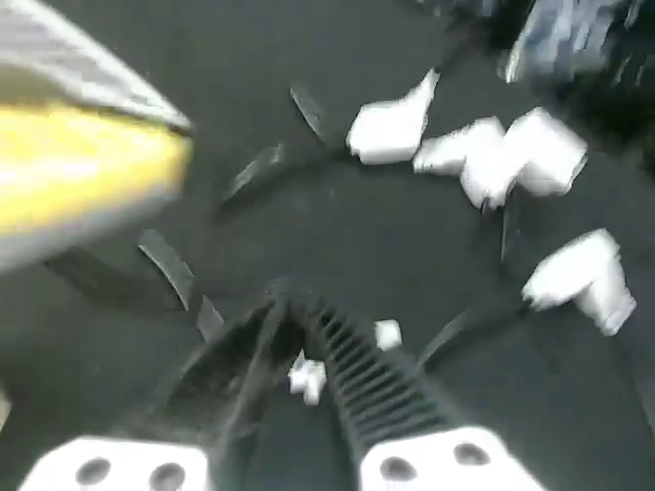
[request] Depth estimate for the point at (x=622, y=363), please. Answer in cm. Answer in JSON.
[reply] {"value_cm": 31.8}
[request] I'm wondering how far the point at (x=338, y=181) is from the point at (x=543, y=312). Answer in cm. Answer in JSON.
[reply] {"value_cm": 16.9}
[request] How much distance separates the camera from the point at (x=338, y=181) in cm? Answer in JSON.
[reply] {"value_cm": 33.5}
